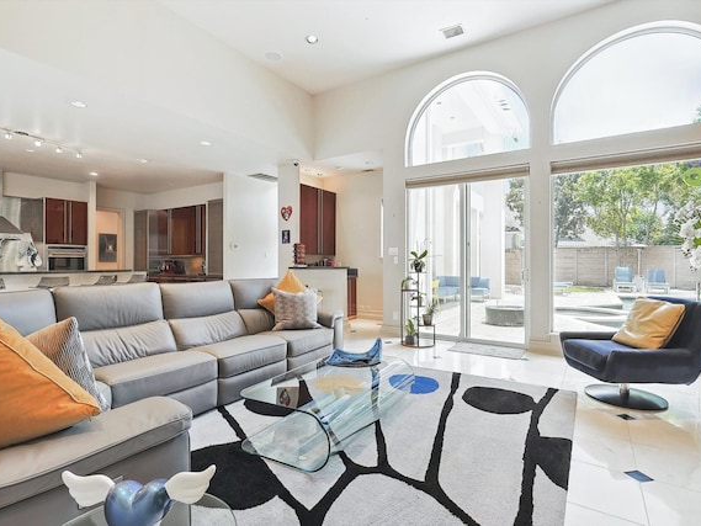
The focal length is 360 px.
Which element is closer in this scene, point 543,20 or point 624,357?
point 624,357

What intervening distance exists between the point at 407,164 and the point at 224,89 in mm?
2718

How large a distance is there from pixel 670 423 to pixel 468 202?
3382 mm

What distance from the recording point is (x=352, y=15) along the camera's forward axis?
14.1ft

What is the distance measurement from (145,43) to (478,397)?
4860mm

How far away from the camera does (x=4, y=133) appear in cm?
506

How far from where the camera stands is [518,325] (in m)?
4.79

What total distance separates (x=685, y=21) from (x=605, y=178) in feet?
5.49

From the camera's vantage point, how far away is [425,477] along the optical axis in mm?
1879

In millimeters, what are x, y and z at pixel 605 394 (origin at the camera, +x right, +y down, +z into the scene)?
(2117, 1093, 2907)

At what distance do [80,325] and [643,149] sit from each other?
217 inches

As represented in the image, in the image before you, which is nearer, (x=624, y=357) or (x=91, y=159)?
(x=624, y=357)

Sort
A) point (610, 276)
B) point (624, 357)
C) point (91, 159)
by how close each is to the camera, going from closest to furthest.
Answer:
point (624, 357) → point (610, 276) → point (91, 159)

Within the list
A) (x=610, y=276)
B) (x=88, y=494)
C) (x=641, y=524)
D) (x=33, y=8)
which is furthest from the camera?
(x=610, y=276)

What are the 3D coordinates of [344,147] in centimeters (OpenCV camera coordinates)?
(-9, -195, 606)

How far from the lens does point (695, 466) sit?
1.93 meters

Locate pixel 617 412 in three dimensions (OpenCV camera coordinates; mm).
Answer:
(2031, 1131, 2658)

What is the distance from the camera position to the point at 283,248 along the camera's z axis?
21.8ft

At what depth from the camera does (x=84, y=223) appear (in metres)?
7.97

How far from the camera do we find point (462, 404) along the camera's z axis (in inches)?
111

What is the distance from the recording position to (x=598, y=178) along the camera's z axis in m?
4.19

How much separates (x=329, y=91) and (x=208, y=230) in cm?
386

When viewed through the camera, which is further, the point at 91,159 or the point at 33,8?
the point at 91,159
